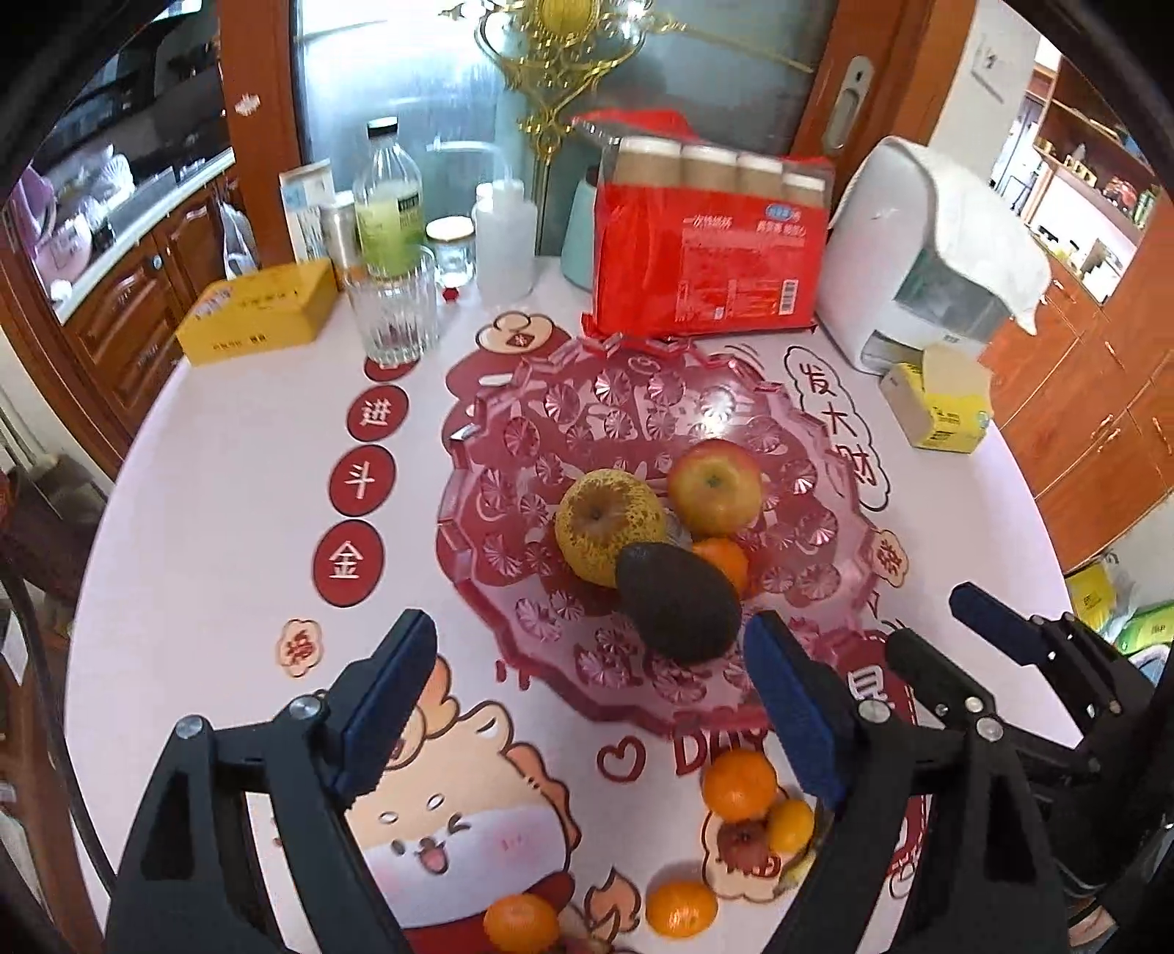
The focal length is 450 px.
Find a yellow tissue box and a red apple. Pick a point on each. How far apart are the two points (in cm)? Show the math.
Yellow tissue box: pixel (271, 310), depth ≈ 34.2 cm
Red apple: pixel (715, 481), depth ≈ 28.0 cm
Difference in the image plane ≈ 43.4 cm
Depth difference = 34.2 - 28.0 = 6.2 cm
Total distance = √(difference in the image plane² + depth difference²) = √(43.4² + 6.2²) = 43.8 cm
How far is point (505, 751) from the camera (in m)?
0.230
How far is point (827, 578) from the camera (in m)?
0.262
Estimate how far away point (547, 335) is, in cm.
42.0
